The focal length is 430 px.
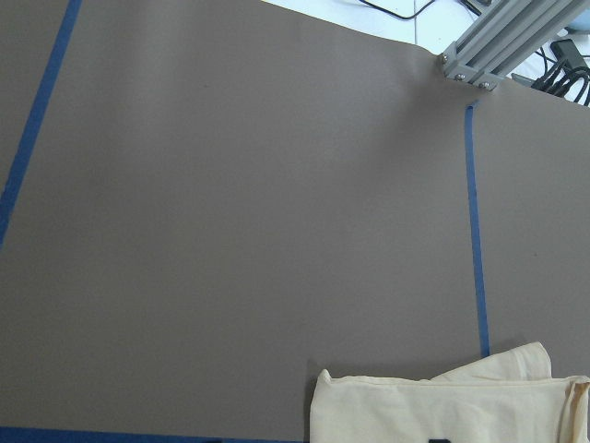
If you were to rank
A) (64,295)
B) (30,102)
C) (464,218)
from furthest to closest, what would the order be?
(464,218) → (30,102) → (64,295)

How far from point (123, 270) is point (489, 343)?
0.320 m

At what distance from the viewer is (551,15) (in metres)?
0.391

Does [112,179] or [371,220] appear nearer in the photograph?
[112,179]

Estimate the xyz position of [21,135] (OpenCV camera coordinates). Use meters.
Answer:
(-0.205, -0.066, 0.320)

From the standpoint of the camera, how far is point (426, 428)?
33.7 cm

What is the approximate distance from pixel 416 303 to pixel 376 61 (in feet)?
0.838

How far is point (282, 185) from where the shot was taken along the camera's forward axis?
0.375 m

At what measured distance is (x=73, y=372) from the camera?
0.926 ft

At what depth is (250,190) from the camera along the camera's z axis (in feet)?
1.193

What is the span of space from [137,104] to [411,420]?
1.105ft

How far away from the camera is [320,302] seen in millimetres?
350

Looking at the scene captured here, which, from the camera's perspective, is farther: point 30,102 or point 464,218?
point 464,218

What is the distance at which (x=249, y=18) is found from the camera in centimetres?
42.1

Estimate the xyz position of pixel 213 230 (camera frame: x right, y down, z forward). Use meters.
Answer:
(-0.066, 0.005, 0.343)

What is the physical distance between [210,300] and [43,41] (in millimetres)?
251

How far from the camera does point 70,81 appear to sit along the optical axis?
13.55 inches

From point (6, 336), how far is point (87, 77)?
8.15 inches

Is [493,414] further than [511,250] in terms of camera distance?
No

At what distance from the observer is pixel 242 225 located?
35.2 centimetres

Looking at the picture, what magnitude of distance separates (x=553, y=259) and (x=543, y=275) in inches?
1.01

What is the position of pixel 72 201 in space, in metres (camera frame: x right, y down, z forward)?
(-0.165, -0.017, 0.316)

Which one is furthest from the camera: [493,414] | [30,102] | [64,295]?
[493,414]
